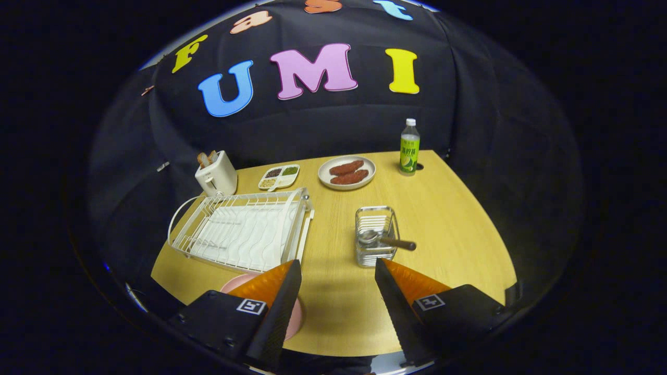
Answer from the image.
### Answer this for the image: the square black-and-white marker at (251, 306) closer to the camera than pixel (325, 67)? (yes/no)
yes

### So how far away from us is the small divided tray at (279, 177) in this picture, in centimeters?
roughly 62.9 cm

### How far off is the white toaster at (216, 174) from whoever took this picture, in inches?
roughly 20.1 in

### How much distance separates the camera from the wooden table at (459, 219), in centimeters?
roughly 36.5 cm

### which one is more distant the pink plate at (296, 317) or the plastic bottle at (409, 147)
the plastic bottle

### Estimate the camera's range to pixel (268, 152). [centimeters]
roughly 78.3 cm

